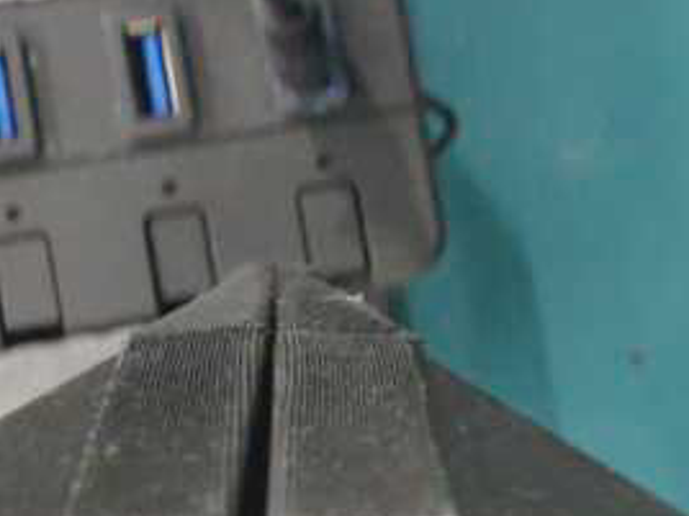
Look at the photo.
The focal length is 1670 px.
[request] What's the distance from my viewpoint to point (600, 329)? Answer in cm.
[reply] I'd estimate 27.9cm.
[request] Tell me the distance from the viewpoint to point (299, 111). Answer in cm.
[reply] 22.0cm or so.
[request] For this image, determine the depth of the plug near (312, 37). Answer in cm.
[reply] Depth: 19.9cm.
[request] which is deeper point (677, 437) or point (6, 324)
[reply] That's point (677, 437).
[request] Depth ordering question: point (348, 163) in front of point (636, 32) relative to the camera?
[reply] Yes
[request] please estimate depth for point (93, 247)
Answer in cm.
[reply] Point (93, 247) sits about 21.9cm away.
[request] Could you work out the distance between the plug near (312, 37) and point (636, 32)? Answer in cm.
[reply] I'd say 10.1cm.
